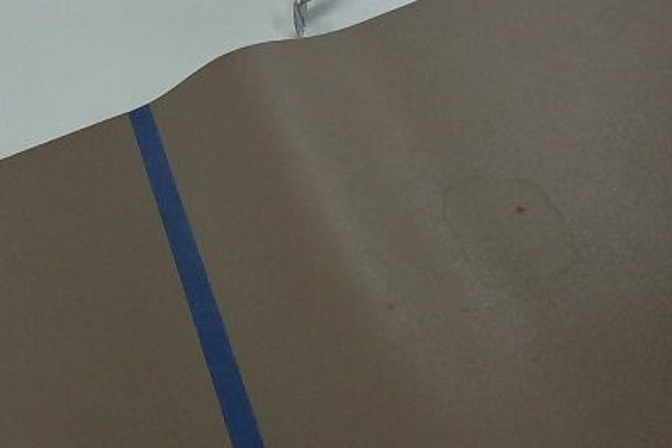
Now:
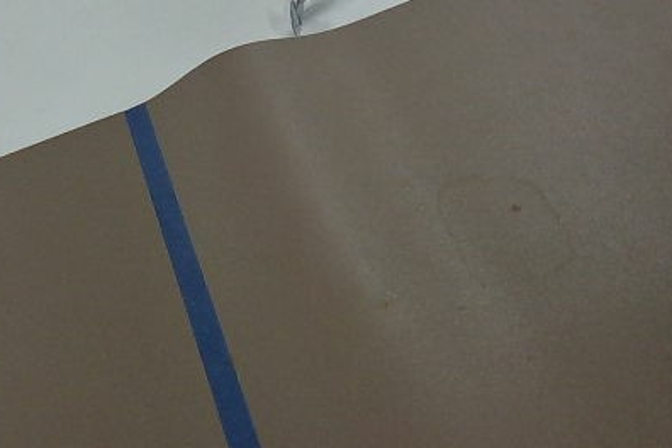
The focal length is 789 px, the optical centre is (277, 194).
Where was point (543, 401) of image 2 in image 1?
[548, 403]
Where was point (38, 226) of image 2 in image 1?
[42, 227]
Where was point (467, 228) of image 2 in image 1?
[471, 229]
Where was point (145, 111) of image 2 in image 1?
[149, 112]
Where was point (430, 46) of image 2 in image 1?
[433, 48]
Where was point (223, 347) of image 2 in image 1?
[227, 348]
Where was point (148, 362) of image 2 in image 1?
[152, 363]
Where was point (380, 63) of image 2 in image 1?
[384, 64]
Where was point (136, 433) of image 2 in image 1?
[140, 434]
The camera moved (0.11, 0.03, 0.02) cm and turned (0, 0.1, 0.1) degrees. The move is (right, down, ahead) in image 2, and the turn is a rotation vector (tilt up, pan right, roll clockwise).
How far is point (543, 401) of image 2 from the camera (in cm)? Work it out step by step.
Same point in image 1: (548, 403)
Lens distortion: small
With the camera's turn undone = (548, 403) rotated by (0, -0.1, -0.1) degrees = (547, 402)
Disparity in x = 547 - 543 = 4 px, too small to triangulate
Depth ~ 24.8 cm
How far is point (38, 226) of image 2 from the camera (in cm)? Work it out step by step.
Same point in image 1: (42, 227)
Lens distortion: small
With the camera's turn undone = (42, 227) rotated by (0, -0.1, -0.1) degrees = (41, 227)
Disparity in x = 41 - 38 = 3 px, too small to triangulate
Depth ~ 32.0 cm
